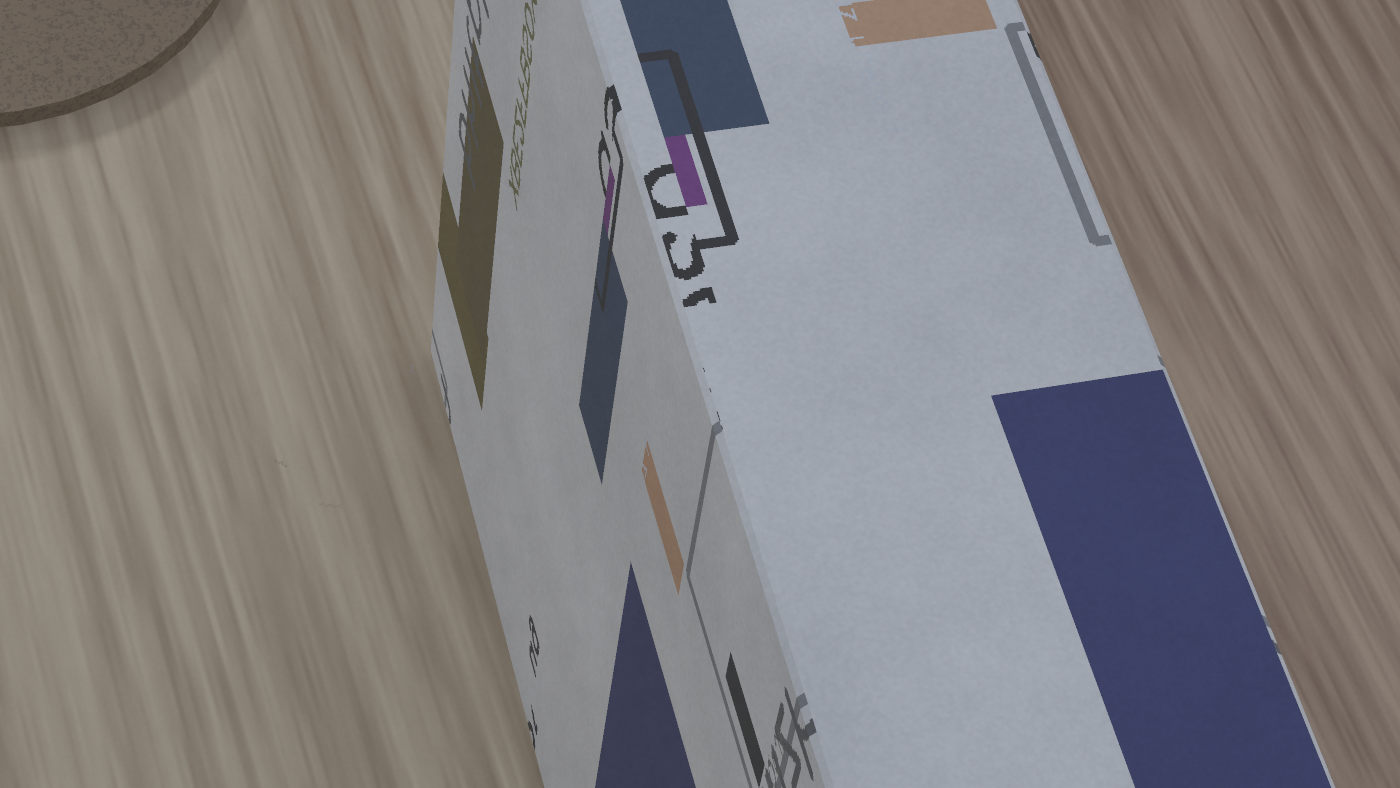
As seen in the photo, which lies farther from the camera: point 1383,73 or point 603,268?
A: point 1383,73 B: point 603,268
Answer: A
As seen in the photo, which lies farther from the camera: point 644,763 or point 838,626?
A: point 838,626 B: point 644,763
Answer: B
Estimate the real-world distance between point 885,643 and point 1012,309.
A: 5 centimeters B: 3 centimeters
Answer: A
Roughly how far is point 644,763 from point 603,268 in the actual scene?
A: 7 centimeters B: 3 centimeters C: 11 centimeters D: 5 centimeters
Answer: A
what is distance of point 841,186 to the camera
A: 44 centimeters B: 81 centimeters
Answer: A
